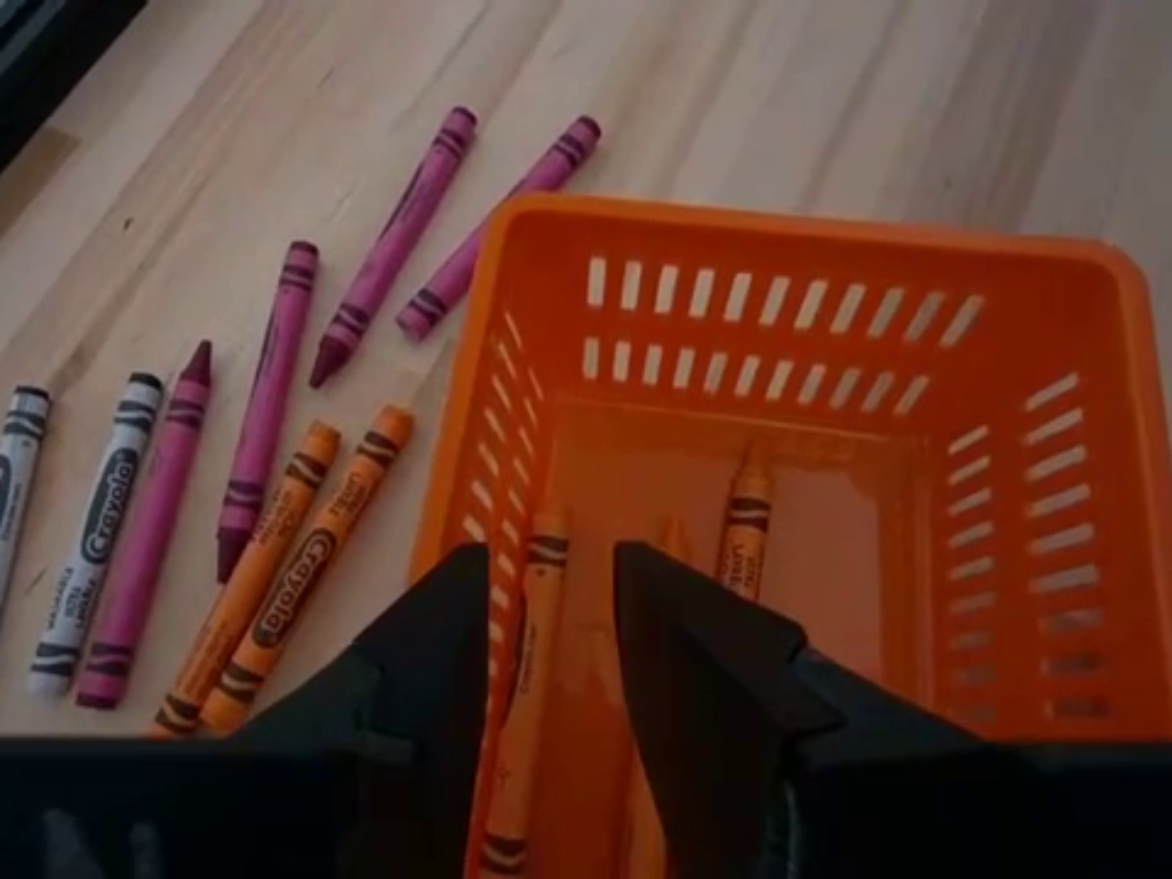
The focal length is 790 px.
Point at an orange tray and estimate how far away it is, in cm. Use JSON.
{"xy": [1038, 367], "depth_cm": 14.5}
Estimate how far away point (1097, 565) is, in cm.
12.5
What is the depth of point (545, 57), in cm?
23.8
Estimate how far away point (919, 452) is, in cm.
17.8
